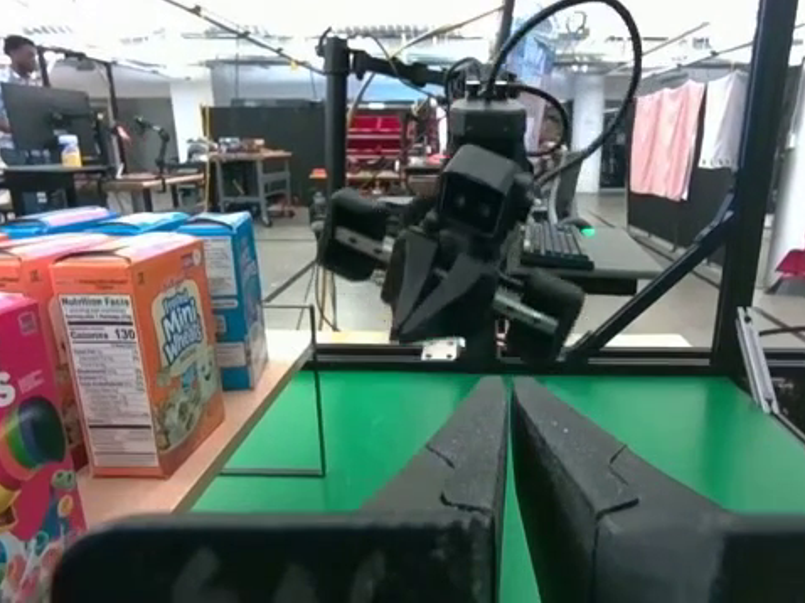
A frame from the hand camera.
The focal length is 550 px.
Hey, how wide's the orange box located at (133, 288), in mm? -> 80
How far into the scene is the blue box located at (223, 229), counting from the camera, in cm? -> 36.9
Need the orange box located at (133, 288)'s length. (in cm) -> 13.2
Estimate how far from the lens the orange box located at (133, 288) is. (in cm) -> 27.5
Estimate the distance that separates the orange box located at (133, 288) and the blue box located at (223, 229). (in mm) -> 103
